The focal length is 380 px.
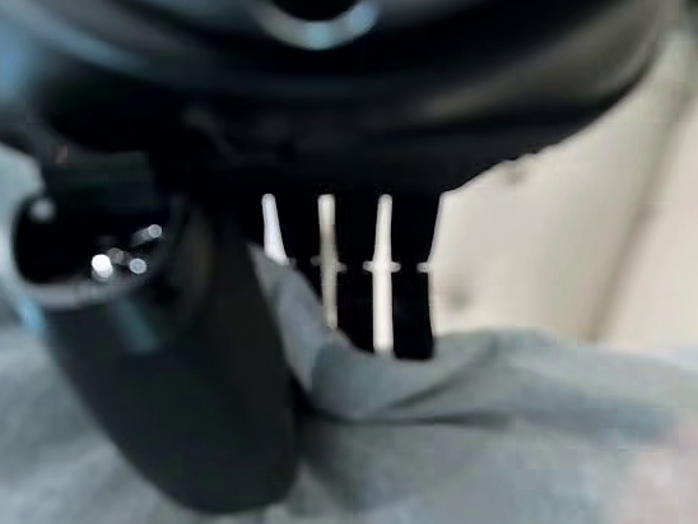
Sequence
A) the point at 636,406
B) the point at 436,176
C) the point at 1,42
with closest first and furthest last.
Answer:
the point at 1,42 < the point at 436,176 < the point at 636,406

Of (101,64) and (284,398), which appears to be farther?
(284,398)

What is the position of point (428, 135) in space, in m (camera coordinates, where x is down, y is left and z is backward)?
(-0.020, -0.012, -0.061)

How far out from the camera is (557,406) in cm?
10.0

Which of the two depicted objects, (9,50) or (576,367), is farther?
(576,367)

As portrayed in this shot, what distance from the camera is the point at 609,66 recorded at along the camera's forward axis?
5.6cm

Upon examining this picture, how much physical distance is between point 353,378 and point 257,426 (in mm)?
24

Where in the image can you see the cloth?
(493, 455)

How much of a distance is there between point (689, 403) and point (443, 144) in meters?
0.10

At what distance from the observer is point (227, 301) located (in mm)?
65

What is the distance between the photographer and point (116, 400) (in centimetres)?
6.2

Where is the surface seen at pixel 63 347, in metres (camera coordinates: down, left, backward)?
(0.012, 0.041, -0.055)

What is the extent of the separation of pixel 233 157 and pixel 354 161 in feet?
0.07

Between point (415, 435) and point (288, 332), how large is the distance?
0.04m

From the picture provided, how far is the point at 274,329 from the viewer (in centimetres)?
7.6

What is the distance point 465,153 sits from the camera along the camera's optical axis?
6.7 centimetres

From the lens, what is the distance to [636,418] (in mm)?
103

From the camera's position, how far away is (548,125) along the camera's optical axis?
0.06 meters
